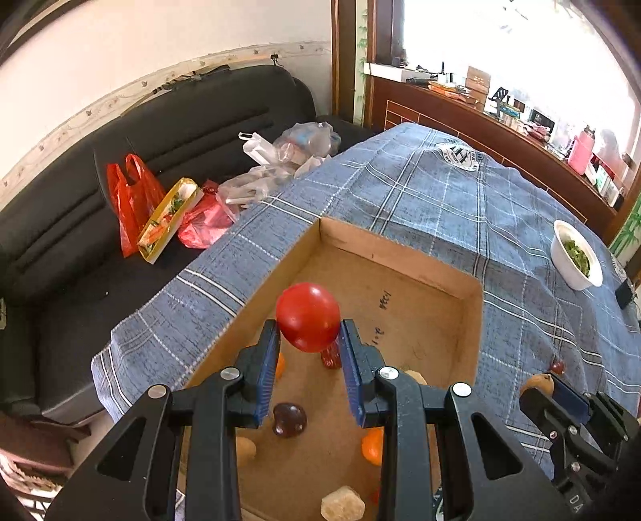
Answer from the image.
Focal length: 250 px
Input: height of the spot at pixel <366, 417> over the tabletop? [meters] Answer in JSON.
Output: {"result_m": 0.142}
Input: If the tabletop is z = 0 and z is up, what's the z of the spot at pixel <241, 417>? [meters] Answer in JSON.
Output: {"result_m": 0.141}
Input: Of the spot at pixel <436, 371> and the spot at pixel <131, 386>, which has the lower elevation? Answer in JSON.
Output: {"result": "spot at pixel <436, 371>"}
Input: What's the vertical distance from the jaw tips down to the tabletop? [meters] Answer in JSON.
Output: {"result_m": 0.097}
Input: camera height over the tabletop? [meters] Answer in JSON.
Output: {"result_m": 0.222}
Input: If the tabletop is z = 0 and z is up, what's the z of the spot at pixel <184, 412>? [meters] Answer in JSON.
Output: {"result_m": 0.144}
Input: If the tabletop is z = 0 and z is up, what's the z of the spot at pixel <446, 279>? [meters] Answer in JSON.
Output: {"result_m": 0.018}
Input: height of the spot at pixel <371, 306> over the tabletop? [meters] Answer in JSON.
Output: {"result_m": 0.000}
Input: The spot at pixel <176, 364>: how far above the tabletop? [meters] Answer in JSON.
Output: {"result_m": 0.015}
